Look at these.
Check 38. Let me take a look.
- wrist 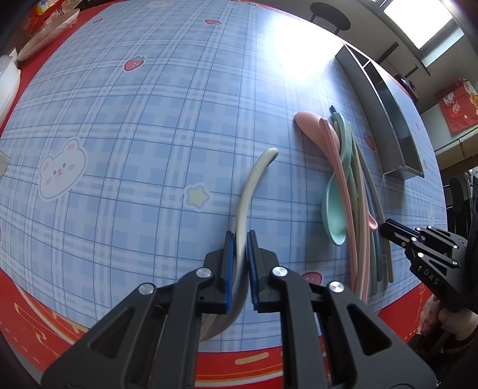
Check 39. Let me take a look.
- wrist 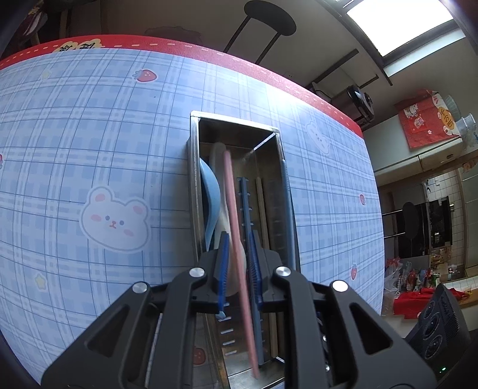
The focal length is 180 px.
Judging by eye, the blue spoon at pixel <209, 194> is 14.3 cm from the camera.
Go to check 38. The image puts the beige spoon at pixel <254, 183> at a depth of 13.8 cm.
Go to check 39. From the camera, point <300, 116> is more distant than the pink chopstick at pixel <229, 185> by 12.7 cm.
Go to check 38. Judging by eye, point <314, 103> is 19.6 cm from the camera.
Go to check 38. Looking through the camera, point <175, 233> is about 12.4 cm away.
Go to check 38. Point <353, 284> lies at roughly 13.8 cm from the camera.
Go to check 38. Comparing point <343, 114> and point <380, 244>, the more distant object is point <343, 114>.
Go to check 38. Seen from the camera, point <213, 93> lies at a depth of 16.2 cm.
